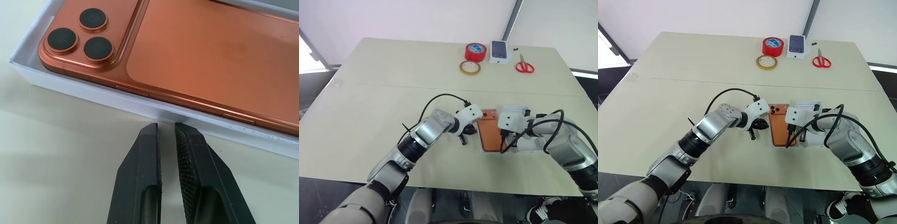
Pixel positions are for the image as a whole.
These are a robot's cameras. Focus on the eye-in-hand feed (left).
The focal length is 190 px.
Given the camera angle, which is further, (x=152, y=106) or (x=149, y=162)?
(x=152, y=106)

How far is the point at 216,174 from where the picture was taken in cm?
6.2

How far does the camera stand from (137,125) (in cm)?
10.2

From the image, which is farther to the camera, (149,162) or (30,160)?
(30,160)

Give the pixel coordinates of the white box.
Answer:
[139,107]

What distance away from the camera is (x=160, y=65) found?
0.091 meters

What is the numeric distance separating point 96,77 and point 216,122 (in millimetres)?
60

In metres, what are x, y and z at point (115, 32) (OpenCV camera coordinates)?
(-0.017, -0.041, 0.093)

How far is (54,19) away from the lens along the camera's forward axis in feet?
0.299

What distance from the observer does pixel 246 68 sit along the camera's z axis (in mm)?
96

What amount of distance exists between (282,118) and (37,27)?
0.135 metres

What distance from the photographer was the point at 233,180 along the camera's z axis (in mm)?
62

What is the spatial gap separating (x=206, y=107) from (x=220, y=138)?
26 mm

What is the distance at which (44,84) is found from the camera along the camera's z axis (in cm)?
9.9

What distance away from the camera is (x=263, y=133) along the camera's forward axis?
0.279 ft

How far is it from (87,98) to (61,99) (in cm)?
1.5

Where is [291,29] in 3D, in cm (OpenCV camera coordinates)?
(8.6, -5.1, 11.0)
